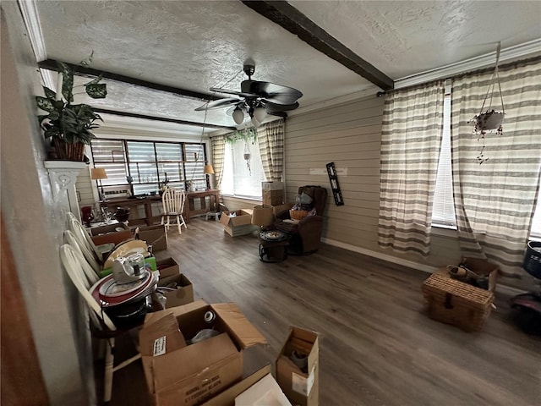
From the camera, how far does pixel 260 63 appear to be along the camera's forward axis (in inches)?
90.3

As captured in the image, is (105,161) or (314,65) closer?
(314,65)

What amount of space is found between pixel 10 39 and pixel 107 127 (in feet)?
16.5

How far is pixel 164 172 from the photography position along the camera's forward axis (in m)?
6.01

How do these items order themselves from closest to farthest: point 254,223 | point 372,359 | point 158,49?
point 372,359 < point 158,49 < point 254,223

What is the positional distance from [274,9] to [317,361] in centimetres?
220

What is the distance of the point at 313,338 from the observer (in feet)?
3.79

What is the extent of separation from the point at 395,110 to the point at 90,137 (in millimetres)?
3271

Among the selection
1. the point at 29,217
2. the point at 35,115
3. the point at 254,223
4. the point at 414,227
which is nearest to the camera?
the point at 29,217

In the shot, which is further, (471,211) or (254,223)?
(254,223)

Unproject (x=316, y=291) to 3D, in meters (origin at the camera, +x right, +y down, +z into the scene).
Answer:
(0.53, 1.02, 2.44)

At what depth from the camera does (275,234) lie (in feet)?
10.6

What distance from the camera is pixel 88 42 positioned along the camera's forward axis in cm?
187

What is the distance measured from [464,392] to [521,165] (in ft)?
6.86

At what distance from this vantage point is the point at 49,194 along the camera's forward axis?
1.11 metres

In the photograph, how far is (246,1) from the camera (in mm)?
1356

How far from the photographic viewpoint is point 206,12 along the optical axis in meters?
1.53

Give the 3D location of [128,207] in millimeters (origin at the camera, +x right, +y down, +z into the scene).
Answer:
(-3404, 112, 5066)

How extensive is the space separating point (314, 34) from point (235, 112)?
1186 millimetres

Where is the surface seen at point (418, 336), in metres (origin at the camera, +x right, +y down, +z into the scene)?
(1.25, 1.12, 1.78)

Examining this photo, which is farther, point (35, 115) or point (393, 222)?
point (393, 222)

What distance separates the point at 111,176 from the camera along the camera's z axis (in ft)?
16.8

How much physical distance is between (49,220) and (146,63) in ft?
6.67
